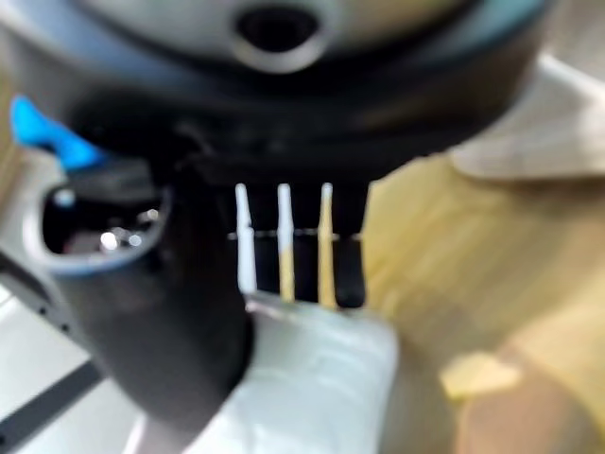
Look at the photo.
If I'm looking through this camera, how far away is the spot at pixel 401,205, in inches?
The spot at pixel 401,205 is at a depth of 6.7 inches.
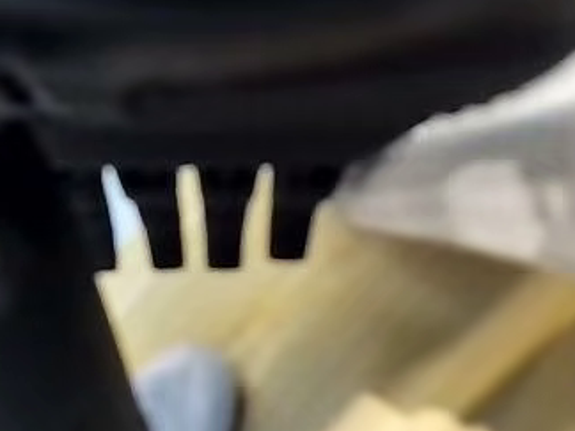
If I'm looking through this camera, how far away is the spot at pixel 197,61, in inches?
The spot at pixel 197,61 is at a depth of 2.0 inches.
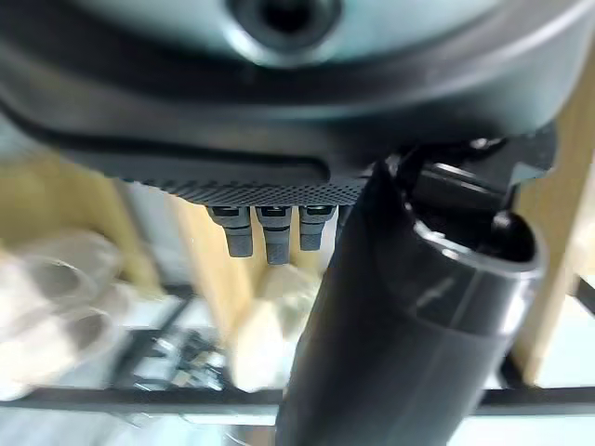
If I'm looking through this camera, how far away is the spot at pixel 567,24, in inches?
The spot at pixel 567,24 is at a depth of 1.7 inches.
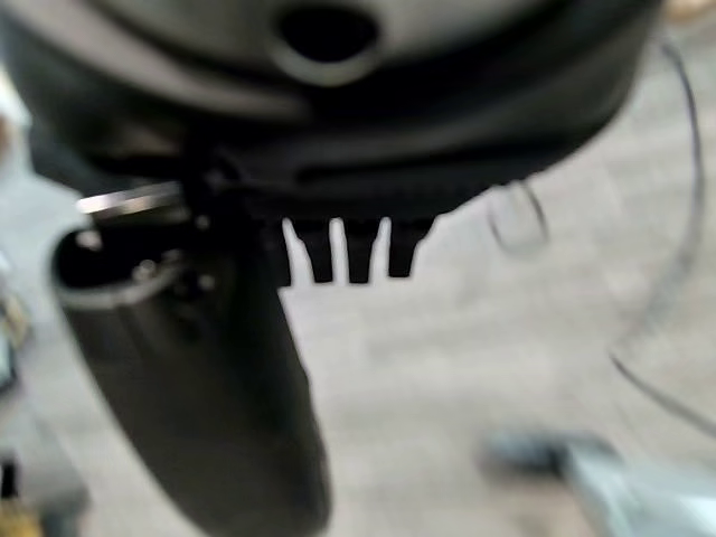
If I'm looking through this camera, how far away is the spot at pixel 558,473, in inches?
The spot at pixel 558,473 is at a depth of 21.1 inches.
